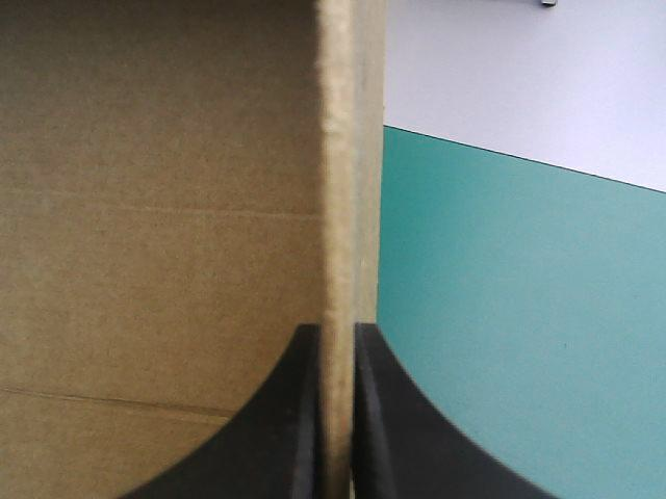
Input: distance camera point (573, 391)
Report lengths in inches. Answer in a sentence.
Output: The camera sees point (573, 391) at a depth of 18.6 in.
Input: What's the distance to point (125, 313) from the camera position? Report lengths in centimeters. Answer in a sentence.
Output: Point (125, 313) sits 19.2 cm from the camera.
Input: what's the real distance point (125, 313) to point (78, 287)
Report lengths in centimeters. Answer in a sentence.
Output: The distance of point (125, 313) from point (78, 287) is about 2.0 cm.
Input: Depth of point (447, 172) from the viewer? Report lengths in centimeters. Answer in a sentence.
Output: From the lens, point (447, 172) is about 64.4 cm away.
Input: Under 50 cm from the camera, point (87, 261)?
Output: Yes.
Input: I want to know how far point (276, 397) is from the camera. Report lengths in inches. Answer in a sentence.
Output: Measured from the camera, point (276, 397) is 3.4 in away.
